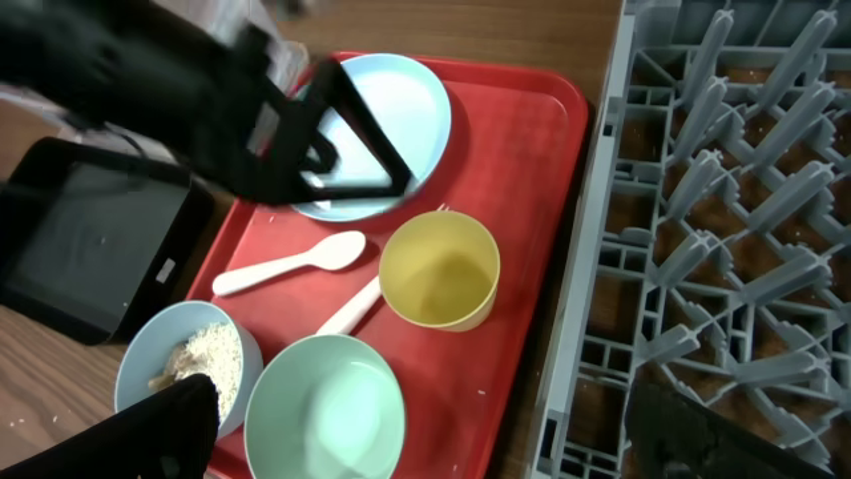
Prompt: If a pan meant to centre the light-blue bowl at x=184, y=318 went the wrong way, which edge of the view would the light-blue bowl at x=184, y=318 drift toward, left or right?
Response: Left.

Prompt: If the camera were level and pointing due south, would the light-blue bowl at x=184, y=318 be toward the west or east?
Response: East.

